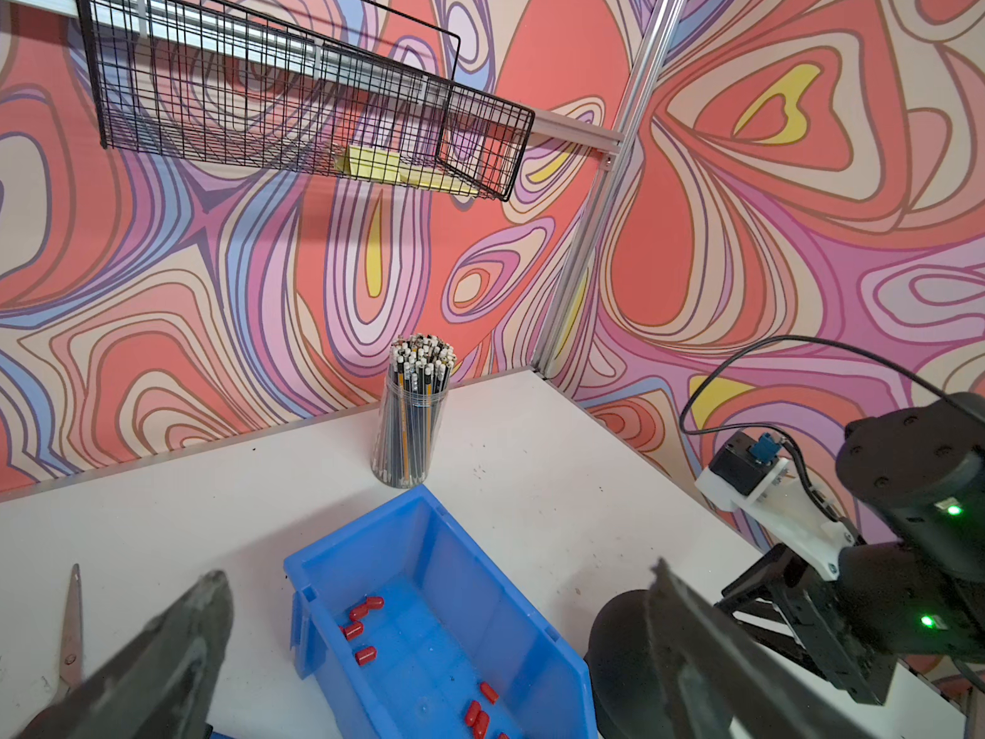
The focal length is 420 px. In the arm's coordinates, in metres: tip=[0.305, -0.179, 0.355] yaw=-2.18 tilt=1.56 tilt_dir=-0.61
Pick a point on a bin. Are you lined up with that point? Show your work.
Bin: pixel (299, 574)
Spot straight below the gripper: below the picture
Error right in the picture ≈ -0.061 m
Error up in the picture ≈ 0.165 m
Picture right, in the arm's axes = (cos(yaw), sin(yaw)) = (cos(-2.18), sin(-2.18)) = (-0.572, -0.820)
Picture up, in the arm's axes = (-sin(yaw), cos(yaw)) = (0.820, -0.572)
Move = error right × picture right + error up × picture up = -0.061 × (-0.572, -0.820) + 0.165 × (0.820, -0.572) = (0.170, -0.044) m
Target = tip + move = (0.305, -0.179) + (0.170, -0.044) = (0.475, -0.223) m
Length of the move = √(0.170² + (-0.044)²) = 0.176 m
Lined up (within 0.02 m)? 0.176 ≥ 0.02, so no
